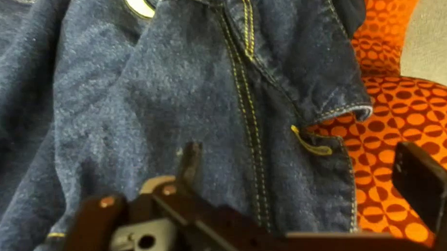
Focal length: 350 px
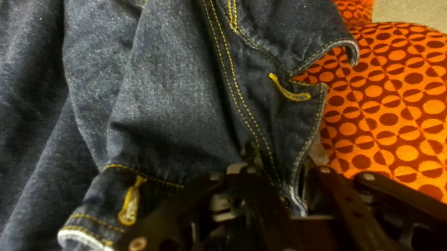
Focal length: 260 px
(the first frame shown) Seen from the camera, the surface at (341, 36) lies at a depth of 23.6 centimeters.
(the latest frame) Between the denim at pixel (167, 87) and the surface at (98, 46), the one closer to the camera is the denim at pixel (167, 87).
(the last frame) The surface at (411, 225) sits 10.0 centimeters from the camera.
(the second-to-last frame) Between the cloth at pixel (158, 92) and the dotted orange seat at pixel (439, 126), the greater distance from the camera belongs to the dotted orange seat.
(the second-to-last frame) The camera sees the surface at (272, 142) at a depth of 20.1 centimeters.
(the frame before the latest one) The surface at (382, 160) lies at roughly 26.5 centimeters from the camera.
